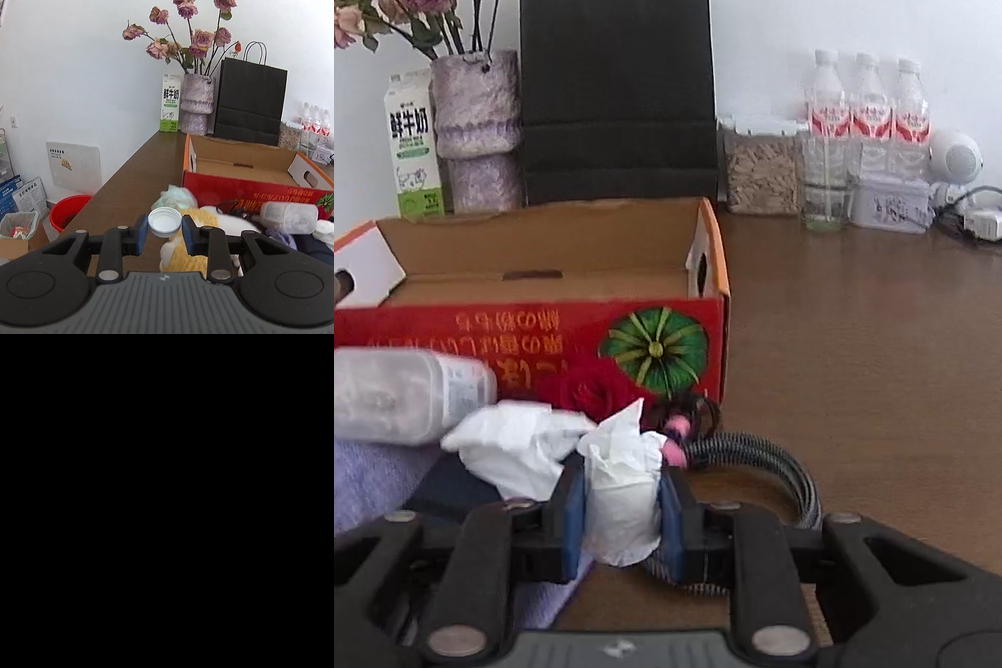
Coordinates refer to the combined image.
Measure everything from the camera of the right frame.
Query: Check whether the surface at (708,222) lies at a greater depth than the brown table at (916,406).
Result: Yes.
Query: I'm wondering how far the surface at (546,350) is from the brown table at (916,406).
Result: The vector from the brown table at (916,406) to the surface at (546,350) has a length of 228 mm.
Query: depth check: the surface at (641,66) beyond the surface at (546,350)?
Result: Yes.
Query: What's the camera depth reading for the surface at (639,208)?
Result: Looking through the camera, the surface at (639,208) is about 497 mm away.
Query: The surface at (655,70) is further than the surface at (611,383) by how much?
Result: Along the optical axis, the surface at (655,70) lies beyond the surface at (611,383) by 374 mm.
